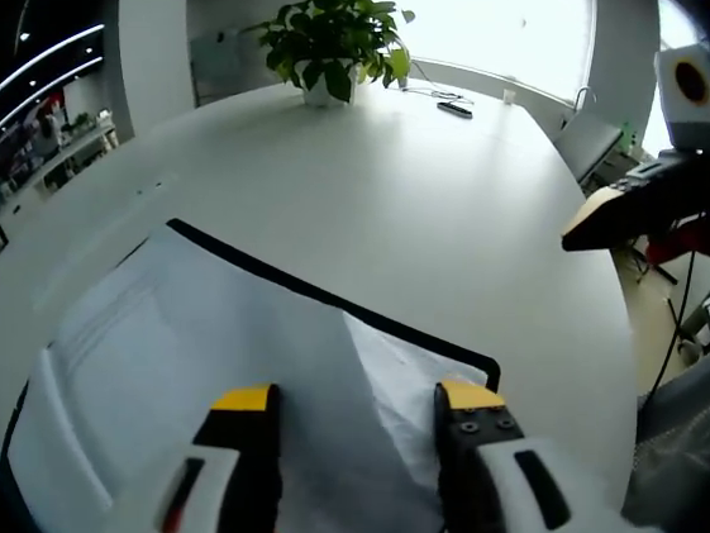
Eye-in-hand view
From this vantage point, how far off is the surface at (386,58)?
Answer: 515 millimetres
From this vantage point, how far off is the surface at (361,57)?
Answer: 434 millimetres
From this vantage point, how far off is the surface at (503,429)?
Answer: 65 millimetres
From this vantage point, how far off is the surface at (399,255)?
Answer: 205 millimetres
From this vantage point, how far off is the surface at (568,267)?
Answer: 201 millimetres
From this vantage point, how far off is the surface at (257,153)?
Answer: 349 millimetres
